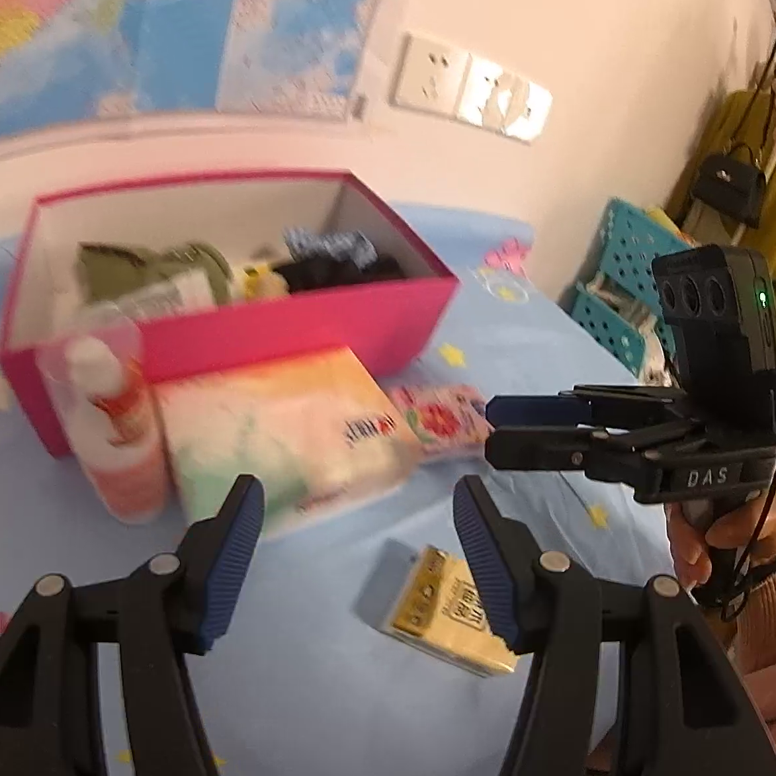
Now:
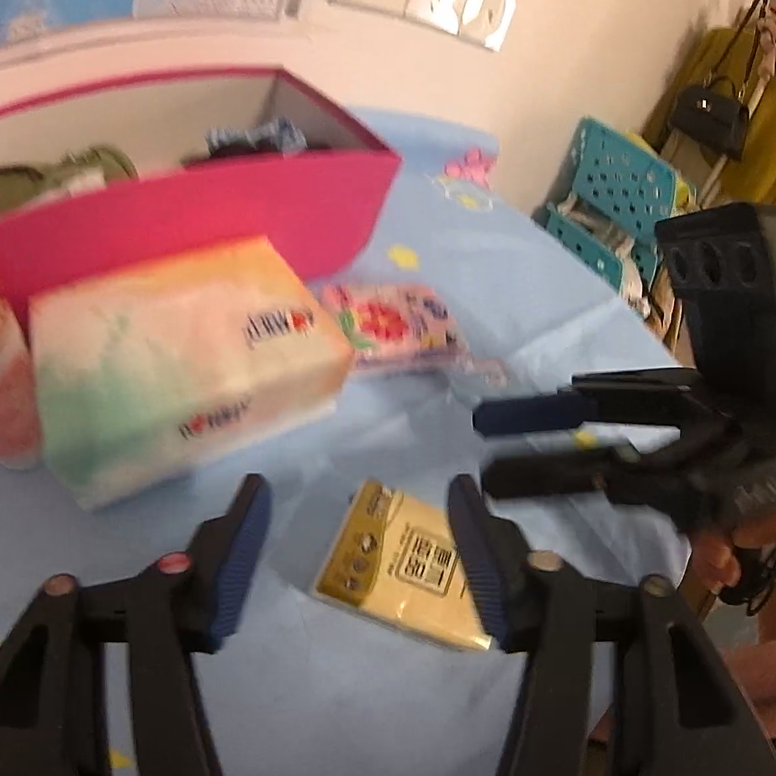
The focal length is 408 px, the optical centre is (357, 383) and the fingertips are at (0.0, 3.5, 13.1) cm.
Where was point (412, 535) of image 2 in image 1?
[460, 586]
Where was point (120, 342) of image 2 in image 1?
[248, 436]
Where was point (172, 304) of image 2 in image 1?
[287, 408]
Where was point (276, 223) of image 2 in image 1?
[356, 335]
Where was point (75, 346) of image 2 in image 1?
[210, 436]
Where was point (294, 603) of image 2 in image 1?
[367, 636]
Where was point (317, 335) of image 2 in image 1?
[397, 436]
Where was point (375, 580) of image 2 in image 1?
[432, 618]
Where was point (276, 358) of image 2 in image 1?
[368, 454]
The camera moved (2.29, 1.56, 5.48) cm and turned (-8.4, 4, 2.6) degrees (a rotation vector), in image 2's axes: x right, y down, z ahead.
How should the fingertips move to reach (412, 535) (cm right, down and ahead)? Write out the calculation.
Same point in image 1: (460, 586)
Lens distortion: too large to triangulate
Estimated depth ≈ 15.0 cm
Right of the camera ≈ 2.2 cm
Down from the camera ≈ 6.0 cm
From the fingertips = (right, down, depth) − fingertips = (2.2, 6.0, 15.0) − (0.0, 3.5, 13.1) = (2.2, 2.5, 1.9) cm
Between the fingers? no
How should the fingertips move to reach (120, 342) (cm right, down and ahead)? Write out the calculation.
Same point in image 1: (248, 436)
Lens distortion: too large to triangulate
Estimated depth ≈ 13.0 cm
Right of the camera ≈ -8.6 cm
Down from the camera ≈ -1.5 cm
From the fingertips = (right, down, depth) − fingertips = (-8.6, -1.5, 13.0) − (0.0, 3.5, 13.1) = (-8.6, -5.0, -0.1) cm
Between the fingers? no
